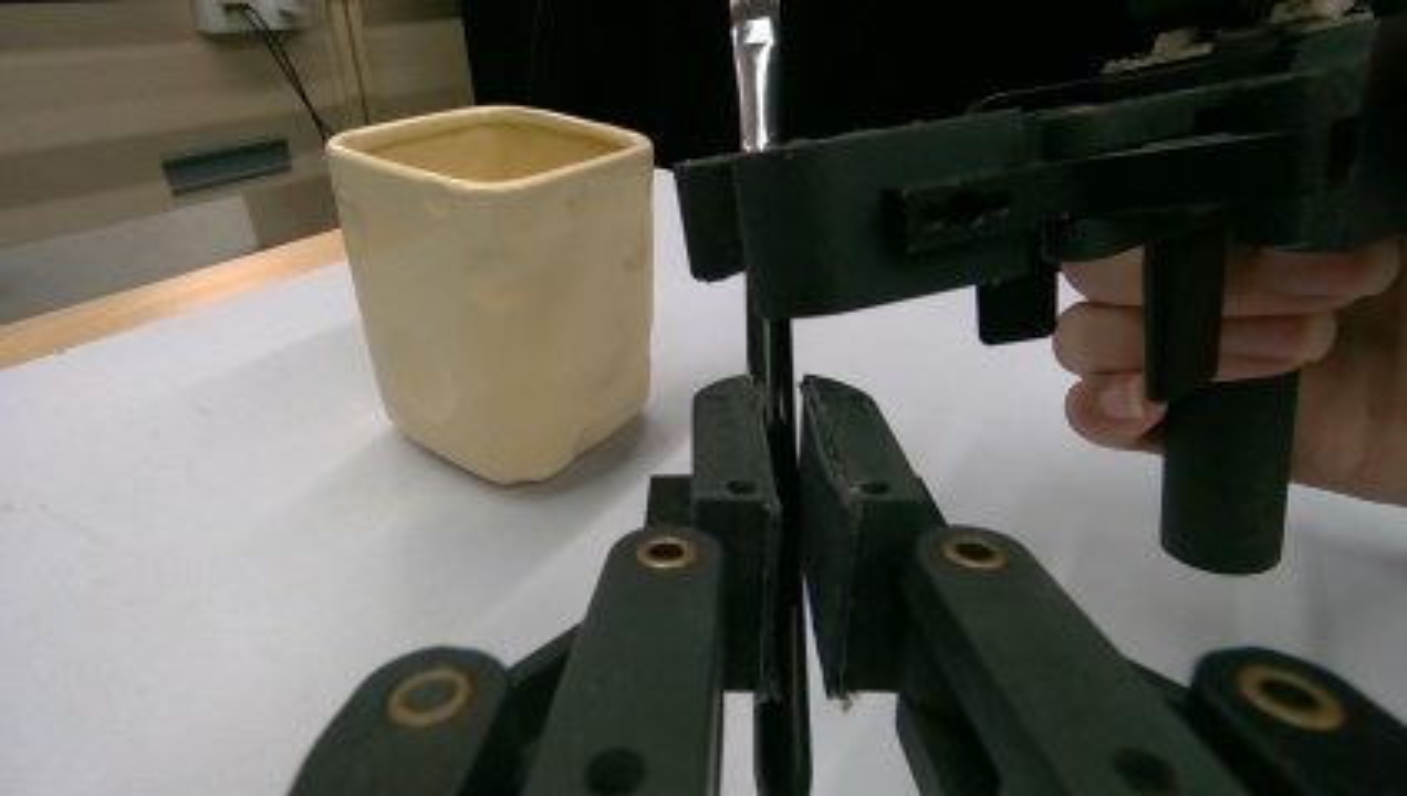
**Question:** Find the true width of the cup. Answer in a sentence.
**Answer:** In reality, the cup is 9.6 cm wide.

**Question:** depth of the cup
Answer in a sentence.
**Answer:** As far as I can tell, the cup is 20.3 cm from the camera.

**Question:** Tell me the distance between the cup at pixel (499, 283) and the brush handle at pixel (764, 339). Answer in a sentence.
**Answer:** The cup and the brush handle are 12.8 cm apart.

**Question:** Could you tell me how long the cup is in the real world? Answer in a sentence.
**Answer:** Based on the photo, the length of the cup is estimated at 13.6 cm.

